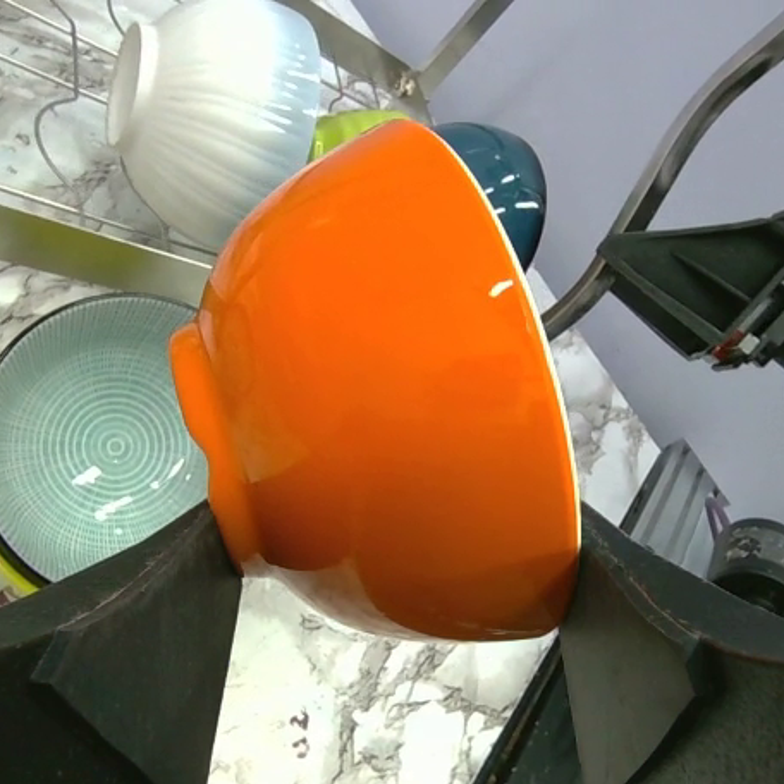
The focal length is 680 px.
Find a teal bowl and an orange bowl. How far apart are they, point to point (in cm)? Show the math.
Teal bowl: at (85, 459), depth: about 26.5 cm
Orange bowl: at (367, 379), depth: about 10.6 cm
Gap in the image plane: about 12.8 cm
Depth gap = 26.5 - 10.6 = 15.9 cm
Total distance = sqrt(gap in the image plane^2 + depth gap^2) = sqrt(12.8^2 + 15.9^2) = 20.4 cm
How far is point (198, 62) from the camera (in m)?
0.286
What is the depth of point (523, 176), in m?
0.404
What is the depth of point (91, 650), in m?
0.077
